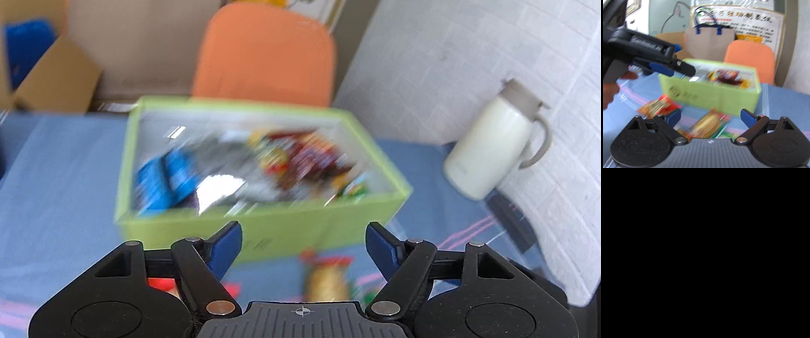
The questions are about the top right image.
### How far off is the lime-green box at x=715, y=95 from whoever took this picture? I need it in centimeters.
26.3 cm from the camera.

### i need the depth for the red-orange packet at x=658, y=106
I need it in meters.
It's about 0.267 m away.

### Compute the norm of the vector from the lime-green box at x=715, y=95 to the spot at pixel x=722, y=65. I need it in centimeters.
Approximately 16.1 cm.

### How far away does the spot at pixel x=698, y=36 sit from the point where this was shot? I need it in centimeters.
82.0 cm from the camera.

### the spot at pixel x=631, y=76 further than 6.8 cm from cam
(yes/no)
yes

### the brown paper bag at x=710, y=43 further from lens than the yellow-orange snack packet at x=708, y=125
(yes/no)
yes

